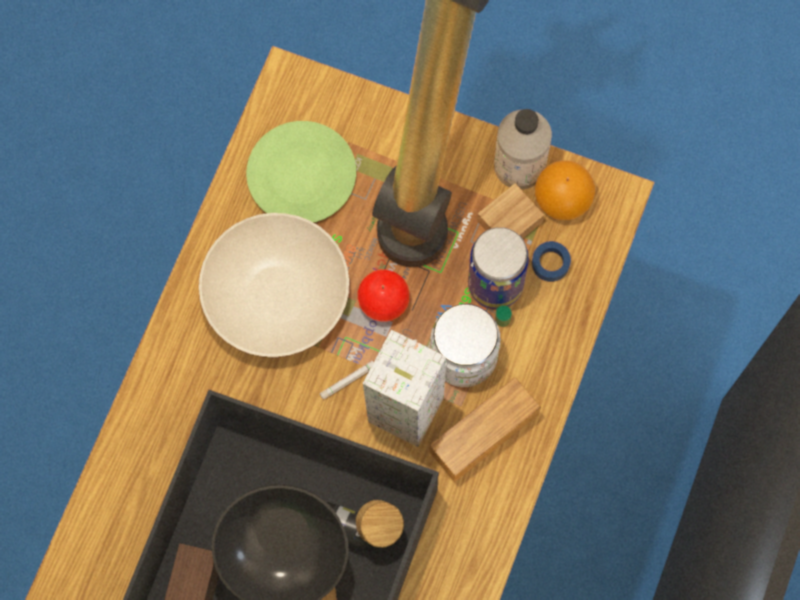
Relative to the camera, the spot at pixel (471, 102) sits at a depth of 335 centimetres.
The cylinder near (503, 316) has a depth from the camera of 223 centimetres.
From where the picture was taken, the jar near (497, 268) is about 214 centimetres away.
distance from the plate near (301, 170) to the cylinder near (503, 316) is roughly 34 centimetres
